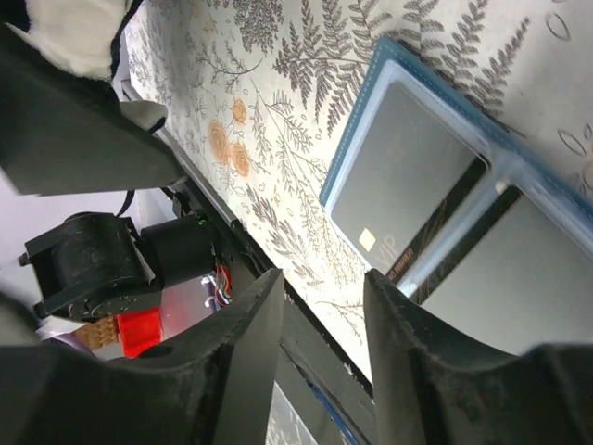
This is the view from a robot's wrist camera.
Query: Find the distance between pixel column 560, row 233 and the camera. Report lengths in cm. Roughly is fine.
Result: 12 centimetres
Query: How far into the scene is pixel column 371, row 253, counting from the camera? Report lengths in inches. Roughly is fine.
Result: 8 inches
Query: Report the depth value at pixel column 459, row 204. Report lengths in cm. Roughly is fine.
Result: 15 centimetres
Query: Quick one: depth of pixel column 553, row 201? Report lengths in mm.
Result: 125 millimetres
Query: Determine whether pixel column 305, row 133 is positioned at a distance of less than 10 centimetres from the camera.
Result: No
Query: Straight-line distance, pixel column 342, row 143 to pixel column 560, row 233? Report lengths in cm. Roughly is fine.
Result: 11 centimetres
